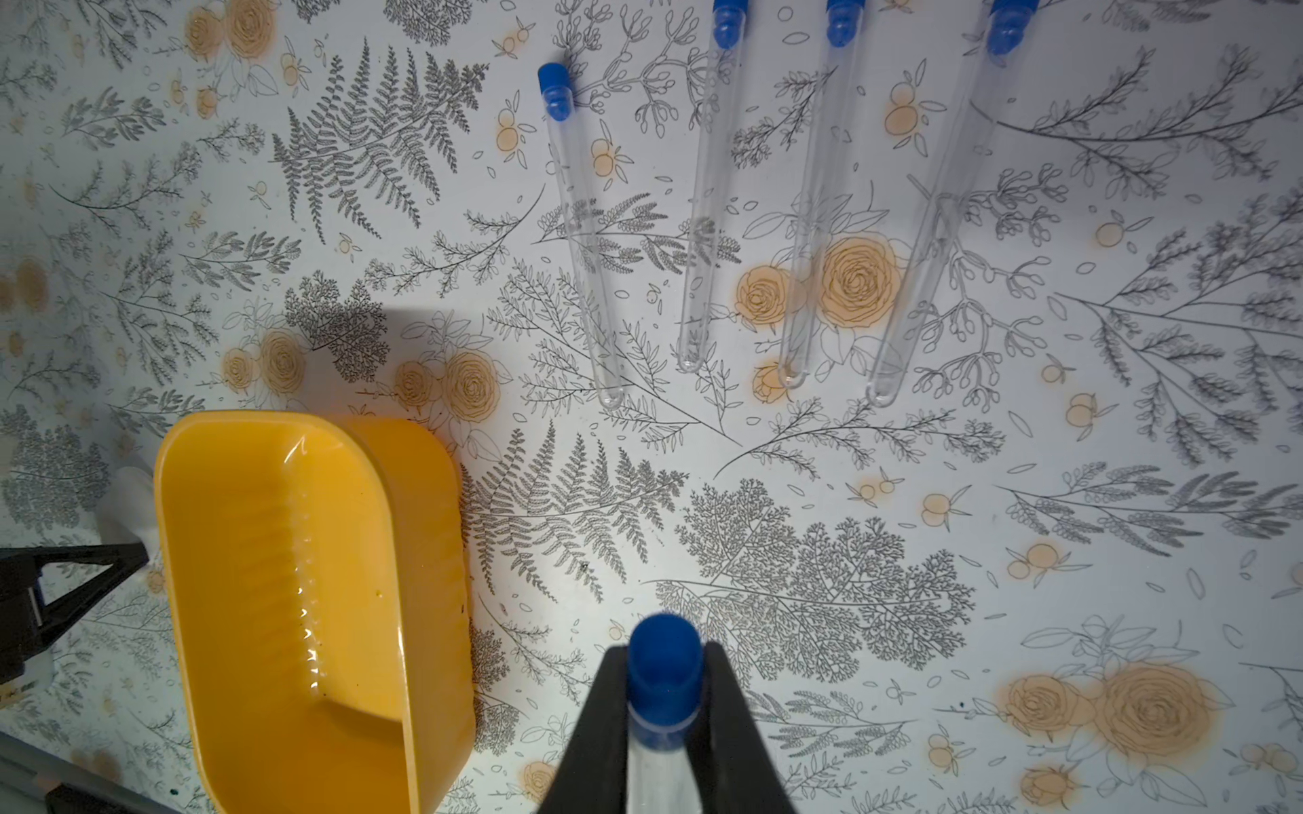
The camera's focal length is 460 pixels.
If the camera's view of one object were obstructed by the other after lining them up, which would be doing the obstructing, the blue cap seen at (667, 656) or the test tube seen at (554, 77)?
the blue cap
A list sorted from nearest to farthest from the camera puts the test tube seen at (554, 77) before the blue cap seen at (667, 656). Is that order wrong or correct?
wrong
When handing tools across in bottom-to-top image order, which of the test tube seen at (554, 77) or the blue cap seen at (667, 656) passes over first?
the blue cap
